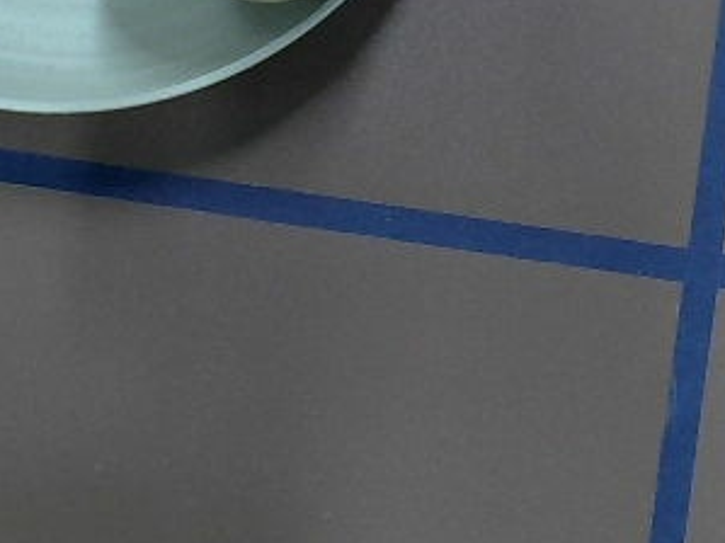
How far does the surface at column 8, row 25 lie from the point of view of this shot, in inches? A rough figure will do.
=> 13 in
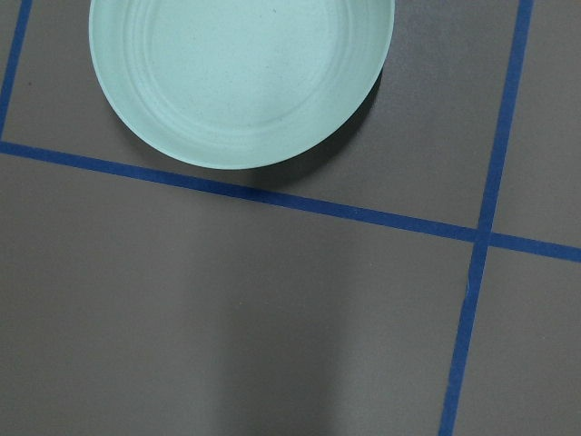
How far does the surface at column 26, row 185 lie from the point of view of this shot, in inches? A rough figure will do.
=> 14 in
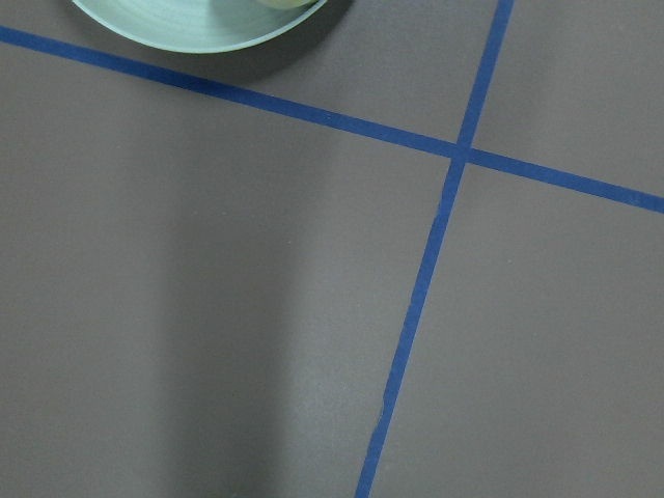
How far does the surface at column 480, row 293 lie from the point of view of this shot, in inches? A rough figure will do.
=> 13 in
